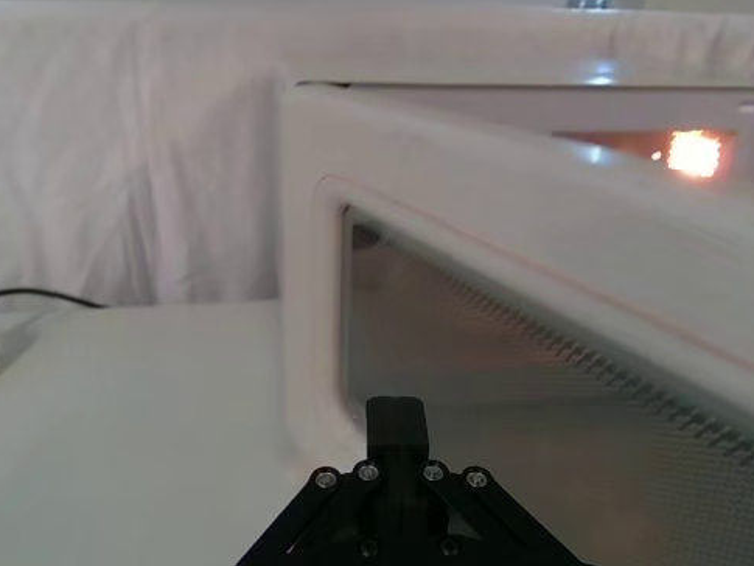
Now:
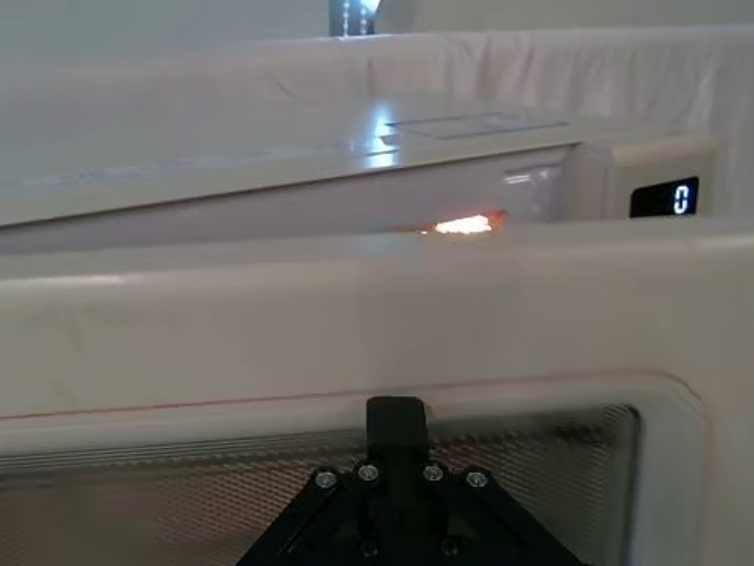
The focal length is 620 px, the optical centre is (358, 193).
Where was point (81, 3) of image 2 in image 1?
out of view
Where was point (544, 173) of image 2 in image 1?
out of view
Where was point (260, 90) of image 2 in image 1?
[521, 48]
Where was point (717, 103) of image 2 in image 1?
out of view
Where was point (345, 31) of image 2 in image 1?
[581, 9]
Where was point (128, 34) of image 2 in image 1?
[404, 0]
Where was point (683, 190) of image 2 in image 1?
out of view
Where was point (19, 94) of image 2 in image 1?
[353, 33]
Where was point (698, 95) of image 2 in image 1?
out of view
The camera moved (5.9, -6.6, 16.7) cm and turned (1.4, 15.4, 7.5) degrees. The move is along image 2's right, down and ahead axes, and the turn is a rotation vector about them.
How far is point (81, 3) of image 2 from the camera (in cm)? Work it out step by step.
Same point in image 1: out of view, so can't triangulate
Estimated depth ≈ 69.0 cm
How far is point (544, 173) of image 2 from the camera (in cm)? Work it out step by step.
Same point in image 1: out of view, so can't triangulate
Estimated depth ≈ 29.3 cm
